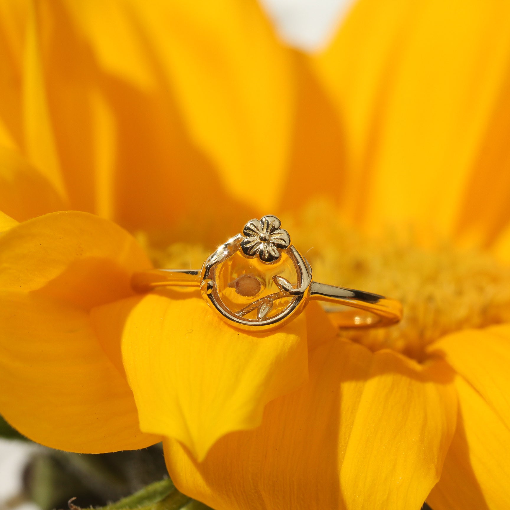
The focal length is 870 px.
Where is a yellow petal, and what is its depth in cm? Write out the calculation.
Position in the image: (205, 370)
Edge pixels: (124, 361), (304, 381)
Apparent size = √((304 − 124)² + (381 − 361)²) = 181 px
Actual size ≈ 1.2 cm
Depth = focal length × actual size ÷ apparent size = 870 × 1.2 ÷ 181 = 5.8 cm
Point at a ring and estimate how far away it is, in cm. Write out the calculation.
Position in the image: (270, 284)
Edge pixels: (133, 274), (401, 309)
Apparent size = √((401 − 133)² + (309 − 274)²) = 270 px
Actual size ≈ 2.1 cm
Depth = focal length × actual size ÷ apparent size = 870 × 2.1 ÷ 270 = 6.8 cm
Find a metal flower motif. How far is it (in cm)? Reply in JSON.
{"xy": [264, 238], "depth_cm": 6.8}
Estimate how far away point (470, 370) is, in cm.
6.5
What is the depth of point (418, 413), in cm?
6.0
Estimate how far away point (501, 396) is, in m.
0.06
